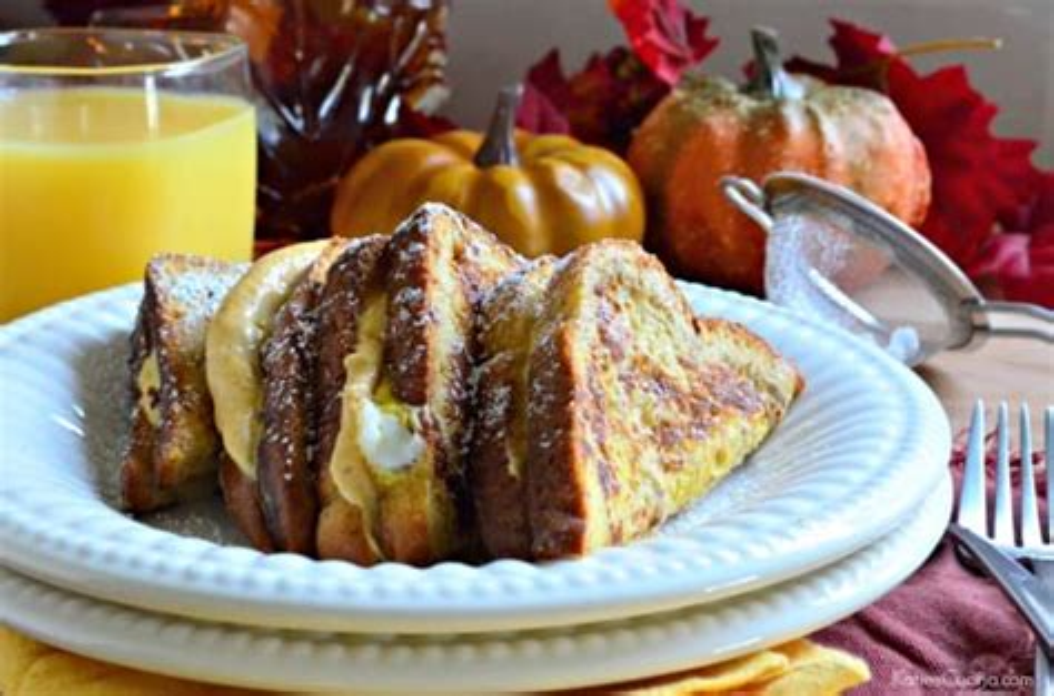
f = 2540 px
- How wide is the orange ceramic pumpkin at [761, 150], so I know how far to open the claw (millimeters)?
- It's about 108 mm across.
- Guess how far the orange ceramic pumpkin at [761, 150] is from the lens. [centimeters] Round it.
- About 101 cm from the camera.
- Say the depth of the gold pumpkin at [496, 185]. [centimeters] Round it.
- Approximately 99 cm.
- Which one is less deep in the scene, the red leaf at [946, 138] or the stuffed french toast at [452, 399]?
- The closer one is the stuffed french toast.
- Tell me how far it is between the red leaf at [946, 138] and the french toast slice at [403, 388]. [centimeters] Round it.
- It comes to 49 cm.
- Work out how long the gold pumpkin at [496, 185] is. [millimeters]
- Maybe 118 mm.
